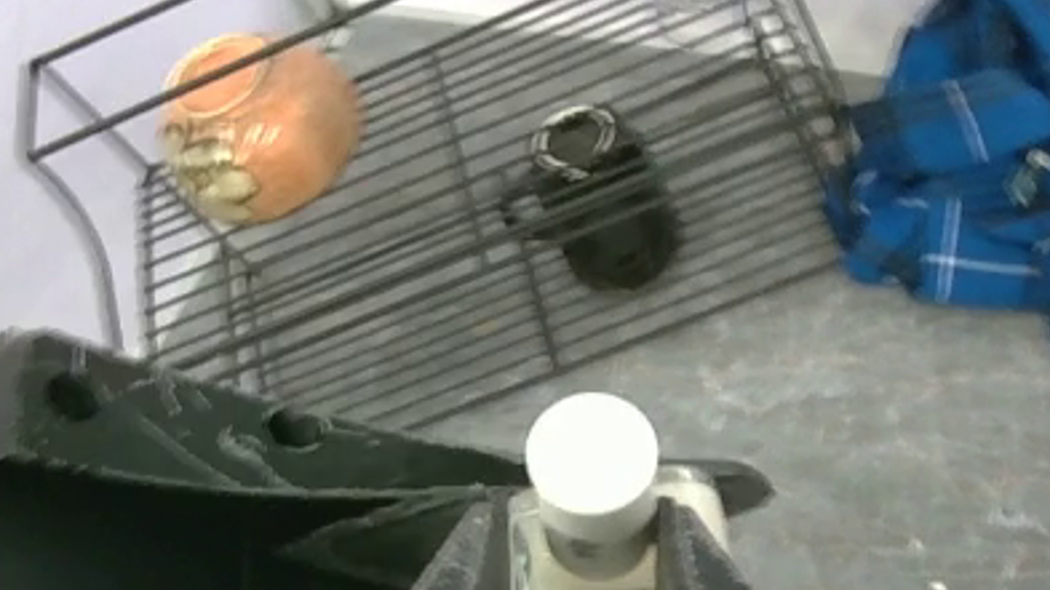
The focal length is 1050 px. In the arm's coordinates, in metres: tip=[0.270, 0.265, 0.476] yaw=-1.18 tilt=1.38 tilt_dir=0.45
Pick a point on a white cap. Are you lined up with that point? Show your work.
White cap: at (594, 455)
Going straight down, the gripper lands at: (585, 527)
Offset right in the picture ~ 0.008 m
Offset up in the picture ~ 0.001 m
Picture right, in the arm's axes = (cos(yaw), sin(yaw)) = (cos(-1.18), sin(-1.18)) = (0.381, -0.925)
Picture up, in the arm's axes = (-sin(yaw), cos(yaw)) = (0.925, 0.381)
Move = offset right * picture right + offset up * picture up = 0.008 * (0.381, -0.925) + 0.001 * (0.925, 0.381) = (0.004, -0.007) m
Goal = tip + move = (0.270, 0.265) + (0.004, -0.007) = (0.274, 0.258) m
Distance to move = sqrt(0.004**2 + (-0.007)**2) = 0.008 m
Lined up (within 0.02 m)? 0.008 < 0.02, so yes
